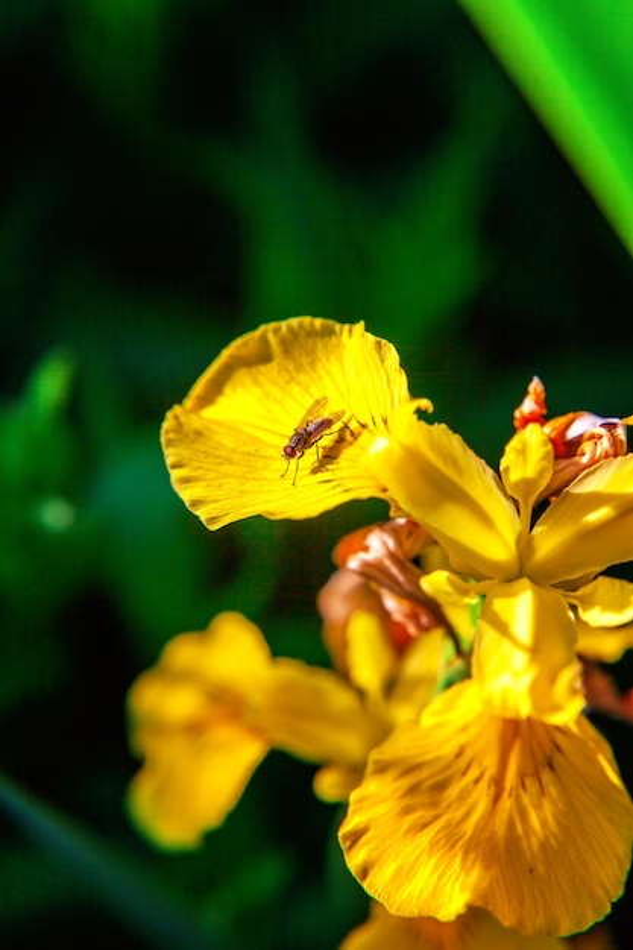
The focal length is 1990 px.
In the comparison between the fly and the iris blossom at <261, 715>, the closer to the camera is the fly.
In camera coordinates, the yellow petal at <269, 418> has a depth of 23.7 centimeters.
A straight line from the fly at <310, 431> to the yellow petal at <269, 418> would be 1.0 centimeters long.
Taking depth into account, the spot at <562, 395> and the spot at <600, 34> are 16.3 centimeters apart.
